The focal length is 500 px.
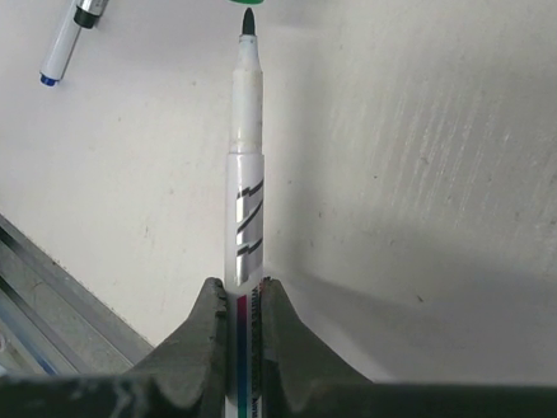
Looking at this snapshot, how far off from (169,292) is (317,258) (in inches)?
2.81

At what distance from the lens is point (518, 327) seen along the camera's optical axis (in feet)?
0.384

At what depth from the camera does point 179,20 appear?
0.188 m

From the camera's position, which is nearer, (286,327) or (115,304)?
(286,327)

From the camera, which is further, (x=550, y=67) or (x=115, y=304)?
(x=115, y=304)

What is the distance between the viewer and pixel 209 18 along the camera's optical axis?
7.04 inches

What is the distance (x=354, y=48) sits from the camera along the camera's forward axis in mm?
144

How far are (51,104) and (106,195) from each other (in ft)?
0.221

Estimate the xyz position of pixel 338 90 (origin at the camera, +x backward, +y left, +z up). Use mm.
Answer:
(-147, -17, 34)

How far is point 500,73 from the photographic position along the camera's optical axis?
120 mm

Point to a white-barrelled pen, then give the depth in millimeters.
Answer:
[247,181], 124 millimeters

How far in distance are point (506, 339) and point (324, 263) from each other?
0.174 ft

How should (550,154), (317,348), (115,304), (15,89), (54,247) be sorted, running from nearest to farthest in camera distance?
(317,348), (550,154), (115,304), (54,247), (15,89)

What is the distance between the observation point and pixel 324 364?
0.280 feet

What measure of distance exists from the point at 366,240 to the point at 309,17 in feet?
0.229

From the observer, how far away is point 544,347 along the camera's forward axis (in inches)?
4.47

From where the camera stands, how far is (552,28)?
0.114m

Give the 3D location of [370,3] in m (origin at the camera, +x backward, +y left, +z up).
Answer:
(-0.141, -0.025, 0.057)
